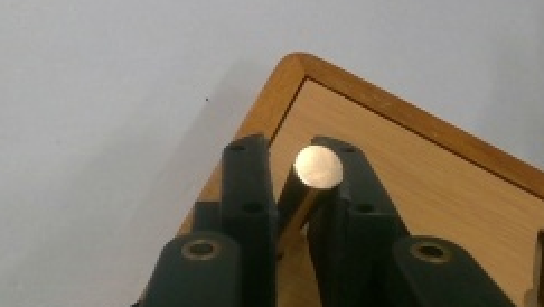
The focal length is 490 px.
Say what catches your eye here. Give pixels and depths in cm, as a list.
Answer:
- board [473, 225]: 11.9 cm
- short brass pin [316, 164]: 8.8 cm

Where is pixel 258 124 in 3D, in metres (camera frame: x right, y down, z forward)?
(-0.003, -0.007, 0.119)

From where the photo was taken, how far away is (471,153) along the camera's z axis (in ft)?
0.432

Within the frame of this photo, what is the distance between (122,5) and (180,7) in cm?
1.9

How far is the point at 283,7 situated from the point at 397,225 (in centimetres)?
12.1

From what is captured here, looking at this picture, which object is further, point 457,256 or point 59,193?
point 59,193

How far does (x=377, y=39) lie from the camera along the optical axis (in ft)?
0.623

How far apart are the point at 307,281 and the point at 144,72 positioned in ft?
0.269

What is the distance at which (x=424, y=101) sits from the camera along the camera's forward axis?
0.183 meters

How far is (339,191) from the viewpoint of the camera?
0.278ft

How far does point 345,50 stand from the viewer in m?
0.181

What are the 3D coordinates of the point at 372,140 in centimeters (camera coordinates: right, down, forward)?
(2.5, -0.3, 12.4)

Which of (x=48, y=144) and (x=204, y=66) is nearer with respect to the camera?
(x=48, y=144)

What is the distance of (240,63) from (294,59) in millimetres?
31

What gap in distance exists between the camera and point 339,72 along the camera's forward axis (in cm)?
13.5

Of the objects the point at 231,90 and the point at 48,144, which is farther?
the point at 231,90

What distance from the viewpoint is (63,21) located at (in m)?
0.146

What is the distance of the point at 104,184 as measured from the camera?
12.7 centimetres
